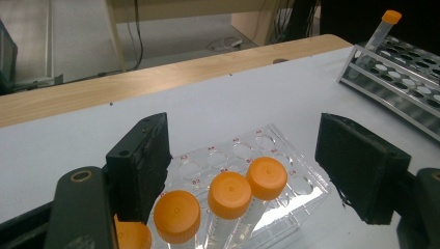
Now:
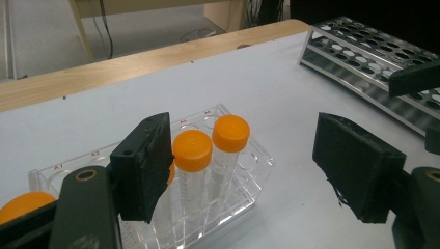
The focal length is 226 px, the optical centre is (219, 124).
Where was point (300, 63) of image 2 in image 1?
[340, 82]
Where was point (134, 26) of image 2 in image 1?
[163, 32]
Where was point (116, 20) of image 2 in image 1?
[147, 26]
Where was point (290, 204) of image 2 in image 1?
[334, 231]
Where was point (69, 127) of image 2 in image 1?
[115, 133]
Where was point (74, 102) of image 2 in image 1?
[120, 109]
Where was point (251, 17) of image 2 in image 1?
[279, 27]
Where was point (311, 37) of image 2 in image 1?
[354, 56]
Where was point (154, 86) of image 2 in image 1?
[194, 97]
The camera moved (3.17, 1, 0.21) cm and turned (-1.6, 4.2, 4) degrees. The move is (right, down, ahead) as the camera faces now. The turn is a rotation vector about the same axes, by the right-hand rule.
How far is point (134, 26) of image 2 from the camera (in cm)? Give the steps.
Match in image 1: (163, 32)
Lens distortion: small
With the camera's turn undone = (163, 32) rotated by (1.6, -4.2, -4) degrees = (137, 27)
Parallax in x = 137 − 134 = 3 px, too small to triangulate
Depth ≈ 200.9 cm
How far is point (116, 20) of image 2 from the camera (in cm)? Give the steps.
Match in image 1: (147, 26)
Lens distortion: small
With the camera's turn undone = (147, 26) rotated by (1.6, -4.2, -4) degrees = (120, 22)
Parallax in x = 120 − 116 = 4 px, too small to triangulate
Depth ≈ 206.3 cm
